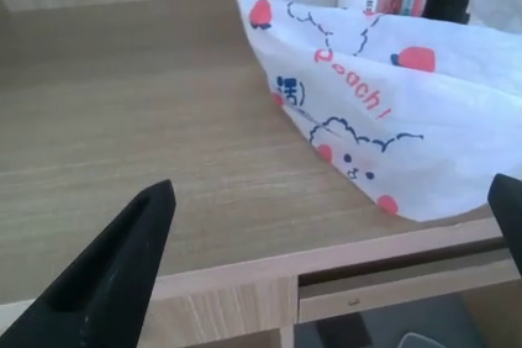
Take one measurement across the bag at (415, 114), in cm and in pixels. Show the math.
Physical size: about 14.1 cm
Endpoints: (415, 17), (415, 220)
Apparent size = 220 - 17 = 203 px
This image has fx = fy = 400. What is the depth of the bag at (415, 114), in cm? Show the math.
Depth = focal length * physical size / apparent size = 400 * 14.1 / 203 = 27.8 cm
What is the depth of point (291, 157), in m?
0.35
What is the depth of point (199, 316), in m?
0.34
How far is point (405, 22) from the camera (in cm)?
27.0
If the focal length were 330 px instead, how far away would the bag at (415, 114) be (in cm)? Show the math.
Depth = focal length * physical size / apparent size = 330 * 14.1 / 203 = 22.9 cm
